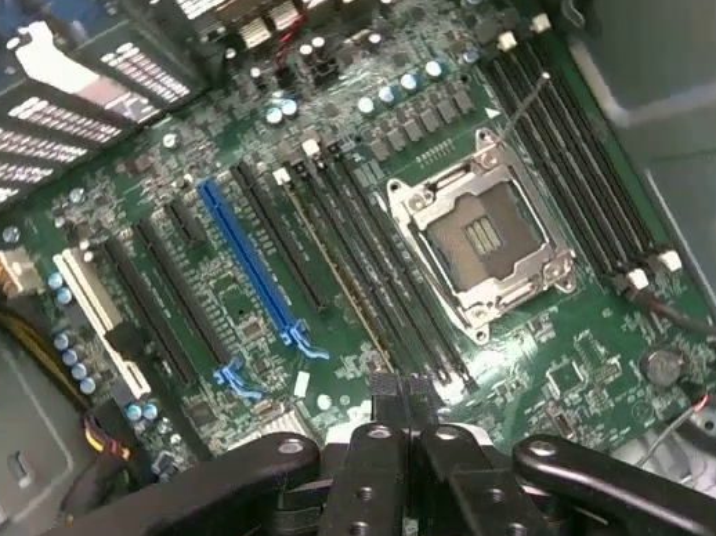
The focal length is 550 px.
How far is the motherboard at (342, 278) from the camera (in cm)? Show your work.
Actual size ≈ 30.7 cm
Edge pixels: (122, 408), (606, 124)
Size in pixels = √((606 − 122)² + (408 − 124)²) = 561 px
Distance = focal length × actual size / size in pixels = 550 × 30.7 / 561 = 30.1 cm
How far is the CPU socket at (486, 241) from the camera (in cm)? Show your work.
Actual size ≈ 8.3 cm
Edge pixels: (445, 170), (522, 303)
Size in pixels = √((522 − 445)² + (303 − 170)²) = 154 px
Distance = focal length × actual size / size in pixels = 550 × 8.3 / 154 = 29.6 cm
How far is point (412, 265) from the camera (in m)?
0.30
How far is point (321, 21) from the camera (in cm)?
29.0
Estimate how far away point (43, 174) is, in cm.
27.8
